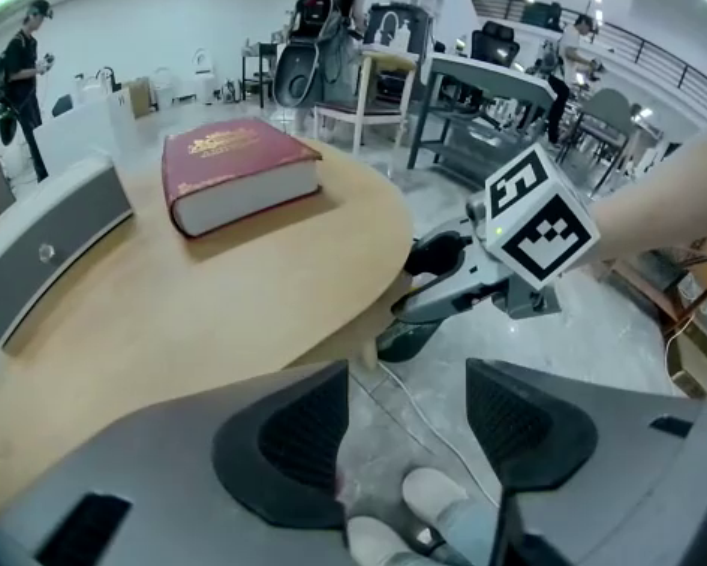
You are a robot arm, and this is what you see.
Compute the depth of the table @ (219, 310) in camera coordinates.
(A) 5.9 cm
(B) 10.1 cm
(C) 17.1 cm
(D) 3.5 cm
C
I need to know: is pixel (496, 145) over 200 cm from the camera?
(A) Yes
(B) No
B
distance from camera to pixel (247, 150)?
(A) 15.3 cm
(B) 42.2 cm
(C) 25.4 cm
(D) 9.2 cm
C
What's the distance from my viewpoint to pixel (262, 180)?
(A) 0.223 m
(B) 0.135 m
A
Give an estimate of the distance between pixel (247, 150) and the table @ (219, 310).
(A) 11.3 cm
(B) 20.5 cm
B
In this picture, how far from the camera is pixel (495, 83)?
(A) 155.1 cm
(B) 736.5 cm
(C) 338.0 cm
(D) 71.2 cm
D
